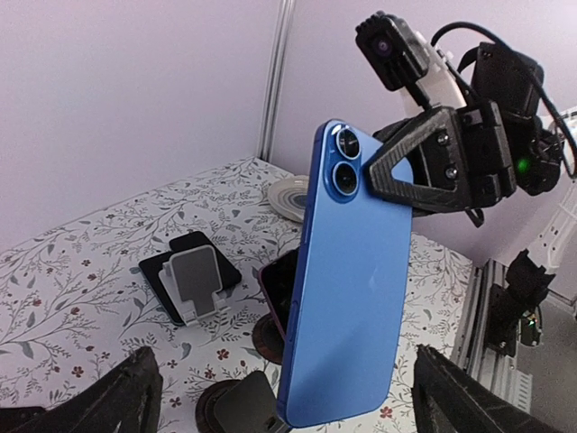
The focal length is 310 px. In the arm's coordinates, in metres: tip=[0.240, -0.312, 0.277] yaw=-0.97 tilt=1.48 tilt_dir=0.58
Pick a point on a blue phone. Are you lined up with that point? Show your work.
Blue phone: at (341, 340)
Going straight down, the gripper lands at: (271, 408)
Error right in the picture ≈ 0.028 m
Error up in the picture ≈ 0.029 m
Picture right, in the arm's axes = (cos(yaw), sin(yaw)) = (cos(-0.97), sin(-0.97)) = (0.565, -0.825)
Picture up, in the arm's axes = (-sin(yaw), cos(yaw)) = (0.825, 0.565)
Move = error right · picture right + error up · picture up = 0.028 · (0.565, -0.825) + 0.029 · (0.825, 0.565) = (0.040, -0.007) m
New position = tip + move = (0.240, -0.312) + (0.040, -0.007) = (0.280, -0.319) m
Length of the move = √(0.040² + (-0.007)²) = 0.041 m
Lined up (within 0.02 m)? 0.041 ≥ 0.02, so no
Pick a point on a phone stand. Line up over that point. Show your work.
Phone stand: at (231, 406)
Going straight down, the gripper lands at: (271, 408)
Error right in the picture ≈ -0.018 m
Error up in the picture ≈ 0.066 m
Picture right, in the arm's axes = (cos(yaw), sin(yaw)) = (cos(-0.97), sin(-0.97)) = (0.565, -0.825)
Picture up, in the arm's axes = (-sin(yaw), cos(yaw)) = (0.825, 0.565)
Move = error right · picture right + error up · picture up = -0.018 · (0.565, -0.825) + 0.066 · (0.825, 0.565) = (0.044, 0.052) m
New position = tip + move = (0.240, -0.312) + (0.044, 0.052) = (0.284, -0.260) m
Length of the move = √(0.044² + 0.052²) = 0.068 m
Lined up already (within 0.02 m)? 0.068 ≥ 0.02, so no
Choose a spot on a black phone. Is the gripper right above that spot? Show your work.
Black phone: at (277, 275)
Going straight down, the gripper lands at: (271, 408)
Error right in the picture ≈ 0.016 m
Error up in the picture ≈ 0.212 m
Picture right, in the arm's axes = (cos(yaw), sin(yaw)) = (cos(-0.97), sin(-0.97)) = (0.565, -0.825)
Picture up, in the arm's axes = (-sin(yaw), cos(yaw)) = (0.825, 0.565)
Move = error right · picture right + error up · picture up = 0.016 · (0.565, -0.825) + 0.212 · (0.825, 0.565) = (0.184, 0.107) m
New position = tip + move = (0.240, -0.312) + (0.184, 0.107) = (0.424, -0.205) m
Length of the move = √(0.184² + 0.107²) = 0.213 m
Lined up (within 0.02 m)? 0.213 ≥ 0.02, so no
